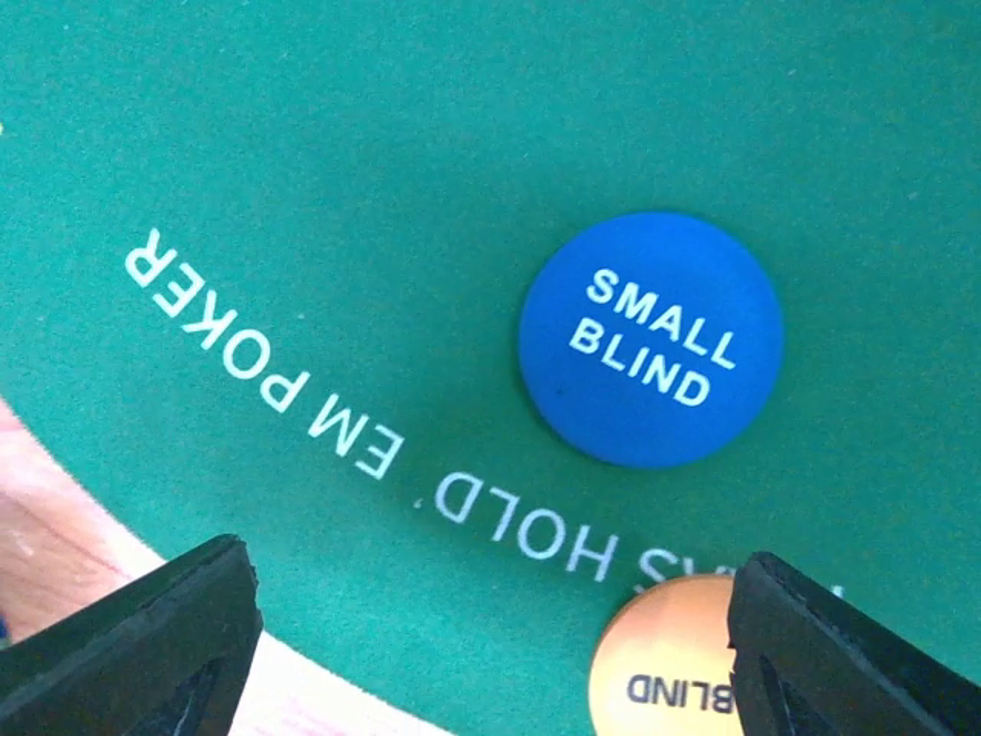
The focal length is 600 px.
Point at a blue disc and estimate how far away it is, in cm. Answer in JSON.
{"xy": [652, 330], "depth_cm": 11.2}
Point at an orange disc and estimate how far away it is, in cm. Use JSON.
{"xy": [662, 663], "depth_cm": 11.7}
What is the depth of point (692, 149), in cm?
11.3
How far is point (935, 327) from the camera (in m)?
0.111
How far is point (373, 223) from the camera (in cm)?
12.1
